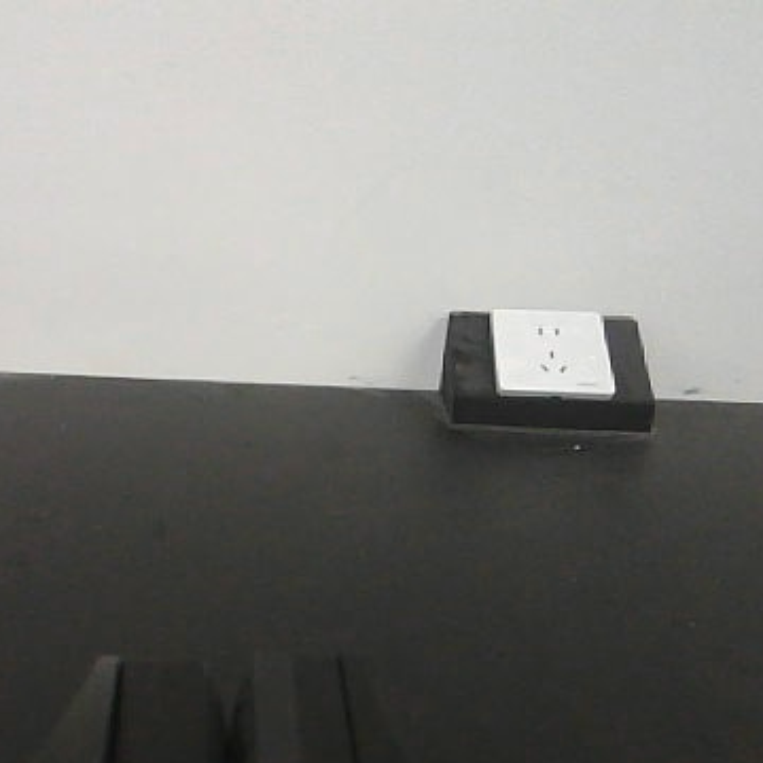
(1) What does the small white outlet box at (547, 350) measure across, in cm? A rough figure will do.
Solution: 8 centimetres wide.
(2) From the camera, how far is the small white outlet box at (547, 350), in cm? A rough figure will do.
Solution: 79 centimetres or so.
